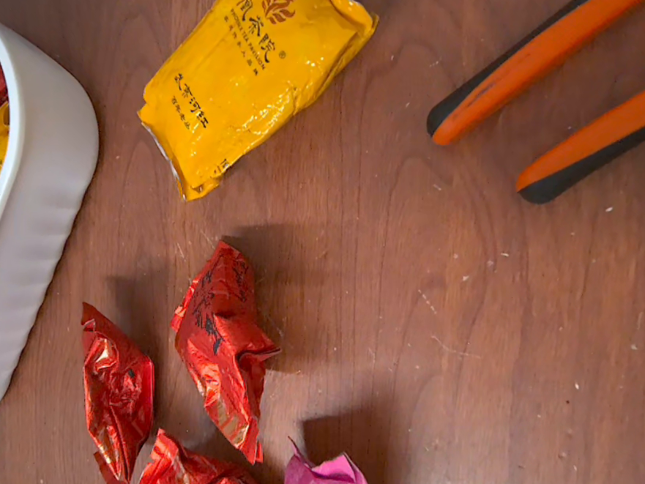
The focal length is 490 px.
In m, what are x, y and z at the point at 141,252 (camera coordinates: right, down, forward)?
(-0.101, 0.006, 0.264)

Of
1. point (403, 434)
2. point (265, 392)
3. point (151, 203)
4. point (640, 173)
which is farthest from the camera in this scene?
point (151, 203)

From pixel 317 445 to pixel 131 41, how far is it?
0.219m

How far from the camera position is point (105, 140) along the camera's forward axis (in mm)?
272

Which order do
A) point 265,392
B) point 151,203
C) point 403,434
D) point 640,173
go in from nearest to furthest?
point 640,173
point 403,434
point 265,392
point 151,203

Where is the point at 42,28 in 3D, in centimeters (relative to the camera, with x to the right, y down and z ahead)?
(-16.7, -11.7, 28.8)

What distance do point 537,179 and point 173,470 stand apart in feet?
0.623

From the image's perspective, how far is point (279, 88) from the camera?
7.84 inches

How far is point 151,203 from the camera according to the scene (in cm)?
26.2

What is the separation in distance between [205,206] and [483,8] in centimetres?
14.8

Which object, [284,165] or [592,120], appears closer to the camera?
[592,120]

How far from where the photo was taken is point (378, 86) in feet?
0.721

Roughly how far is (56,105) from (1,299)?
10.0 centimetres

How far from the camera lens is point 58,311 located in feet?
0.940

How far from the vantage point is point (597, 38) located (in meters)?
0.191

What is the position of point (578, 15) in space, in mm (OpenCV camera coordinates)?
(85, -70, 178)

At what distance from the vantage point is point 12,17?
0.296 metres

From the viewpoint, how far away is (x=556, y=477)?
0.195 meters

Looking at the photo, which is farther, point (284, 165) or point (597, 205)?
point (284, 165)

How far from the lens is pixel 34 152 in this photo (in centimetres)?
22.7

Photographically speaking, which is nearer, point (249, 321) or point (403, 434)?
point (249, 321)

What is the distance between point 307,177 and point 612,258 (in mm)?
126

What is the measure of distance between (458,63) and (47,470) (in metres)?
0.318
